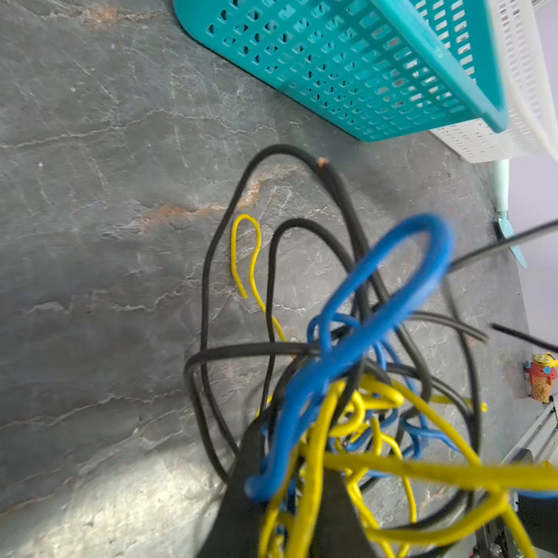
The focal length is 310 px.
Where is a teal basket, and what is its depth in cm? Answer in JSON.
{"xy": [392, 66], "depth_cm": 18.7}
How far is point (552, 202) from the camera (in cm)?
59.9
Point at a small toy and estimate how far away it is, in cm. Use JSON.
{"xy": [541, 368], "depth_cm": 49.7}
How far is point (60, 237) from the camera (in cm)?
13.4
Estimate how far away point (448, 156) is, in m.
0.44
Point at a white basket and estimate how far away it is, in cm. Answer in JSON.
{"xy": [529, 136], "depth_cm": 35.4}
